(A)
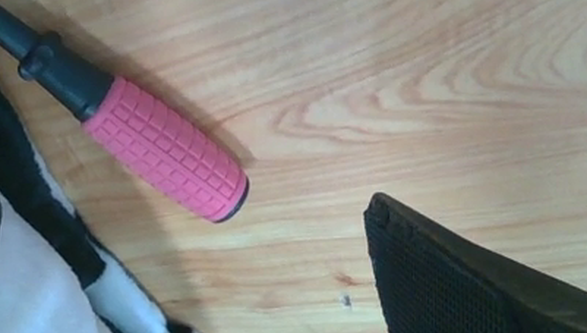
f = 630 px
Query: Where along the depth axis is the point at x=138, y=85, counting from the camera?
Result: about 189 mm
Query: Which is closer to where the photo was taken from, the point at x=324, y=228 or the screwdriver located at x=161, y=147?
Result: the screwdriver located at x=161, y=147
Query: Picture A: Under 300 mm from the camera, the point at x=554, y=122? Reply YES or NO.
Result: YES
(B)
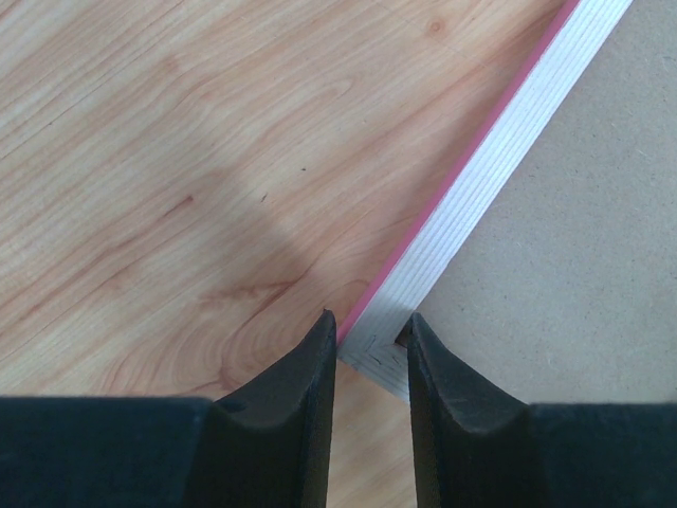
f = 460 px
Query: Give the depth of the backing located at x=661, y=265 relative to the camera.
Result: about 156 mm
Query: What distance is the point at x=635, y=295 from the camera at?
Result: about 157 mm
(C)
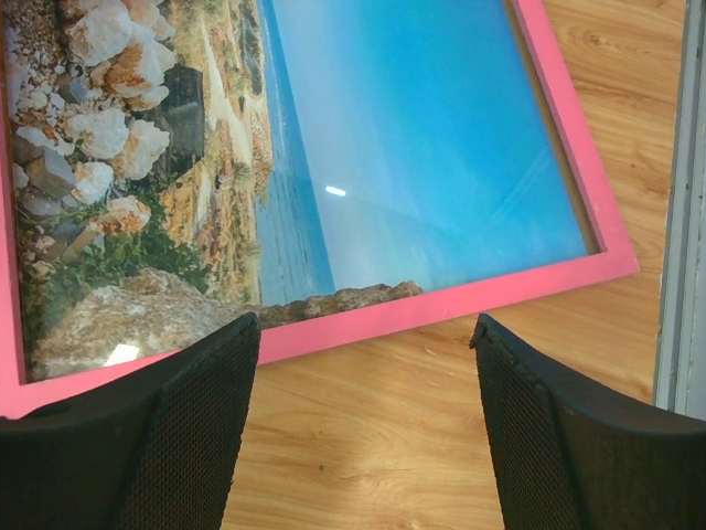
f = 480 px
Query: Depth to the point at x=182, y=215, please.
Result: about 342 mm
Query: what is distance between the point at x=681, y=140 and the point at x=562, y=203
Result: about 152 mm
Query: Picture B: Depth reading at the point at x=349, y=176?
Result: about 158 mm
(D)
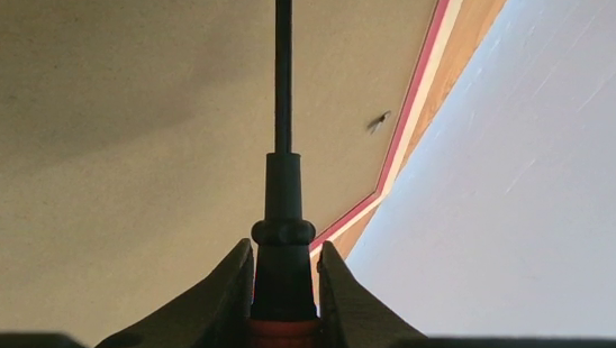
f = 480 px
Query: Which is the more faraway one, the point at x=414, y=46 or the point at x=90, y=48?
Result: the point at x=414, y=46
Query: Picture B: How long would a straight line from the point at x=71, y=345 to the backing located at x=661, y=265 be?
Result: about 211 mm
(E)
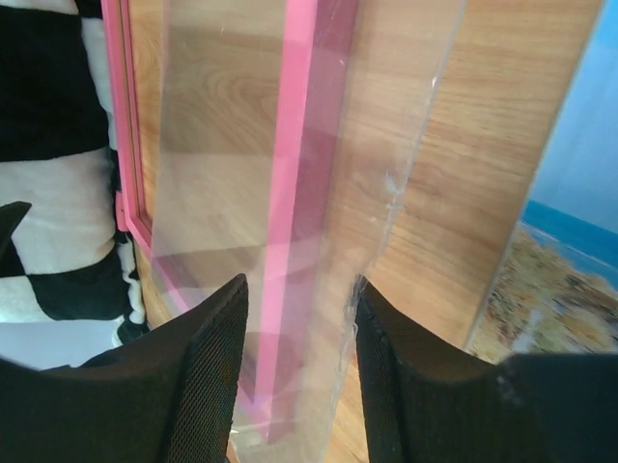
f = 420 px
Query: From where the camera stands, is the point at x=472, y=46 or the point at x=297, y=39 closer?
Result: the point at x=472, y=46
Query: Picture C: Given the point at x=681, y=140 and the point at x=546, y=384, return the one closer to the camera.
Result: the point at x=546, y=384
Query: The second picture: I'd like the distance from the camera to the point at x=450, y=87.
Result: about 155 mm
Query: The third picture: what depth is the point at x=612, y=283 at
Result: about 355 mm
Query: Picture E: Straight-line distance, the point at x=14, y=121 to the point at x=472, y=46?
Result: about 467 mm
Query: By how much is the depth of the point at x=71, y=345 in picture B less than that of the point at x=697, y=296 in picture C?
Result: 238 mm
